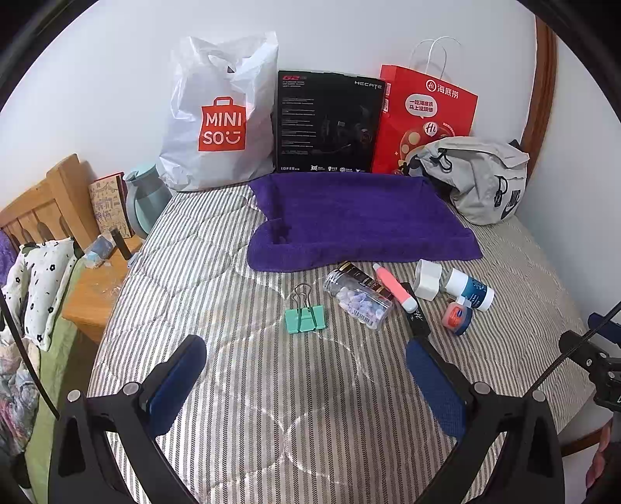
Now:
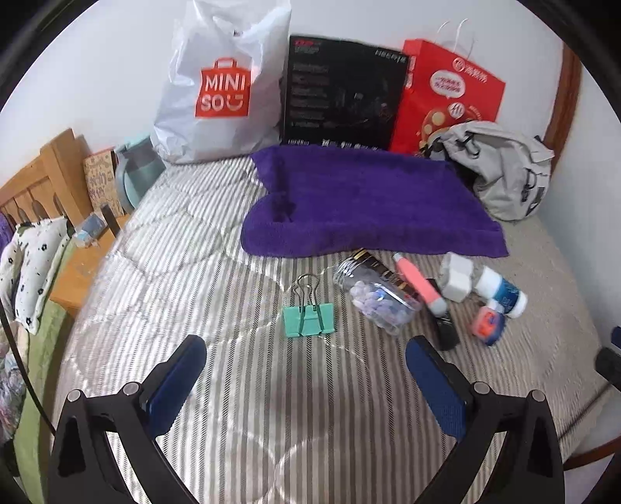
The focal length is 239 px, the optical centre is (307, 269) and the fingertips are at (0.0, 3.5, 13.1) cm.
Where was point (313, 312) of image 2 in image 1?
[308, 313]
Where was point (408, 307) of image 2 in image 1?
[384, 306]
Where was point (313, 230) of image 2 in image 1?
[306, 248]
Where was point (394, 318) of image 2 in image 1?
[373, 315]
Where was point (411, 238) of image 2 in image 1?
[391, 249]
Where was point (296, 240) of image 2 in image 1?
[292, 258]
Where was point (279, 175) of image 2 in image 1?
[275, 201]
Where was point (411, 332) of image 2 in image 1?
[389, 326]
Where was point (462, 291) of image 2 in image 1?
[433, 291]
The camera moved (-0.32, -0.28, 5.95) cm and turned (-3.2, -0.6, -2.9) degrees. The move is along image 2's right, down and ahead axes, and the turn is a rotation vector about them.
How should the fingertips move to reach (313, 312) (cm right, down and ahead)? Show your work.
In image 1: (308, 313)
Lens distortion: too large to triangulate
Estimated depth ≈ 19.5 cm
Right of the camera = (x - centre x) · depth / focal length = (313 - 307) · 19.5 / 239 = 0.5 cm
Down from the camera = (y - centre y) · depth / focal length = (312 - 269) · 19.5 / 239 = 3.5 cm
Offset = (right, down, depth) - fingertips = (0.5, 3.5, 19.5) - (0.0, 3.5, 13.1) = (0.5, 0.0, 6.4) cm
Between the fingers? no
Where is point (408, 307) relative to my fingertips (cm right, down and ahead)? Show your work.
In image 1: (384, 306)
Lens distortion: too large to triangulate
Estimated depth ≈ 18.7 cm
Right of the camera ≈ 8.6 cm
Down from the camera ≈ 3.2 cm
Offset = (right, down, depth) - fingertips = (8.6, 3.2, 18.7) - (0.0, 3.5, 13.1) = (8.6, -0.3, 5.6) cm
Between the fingers? no
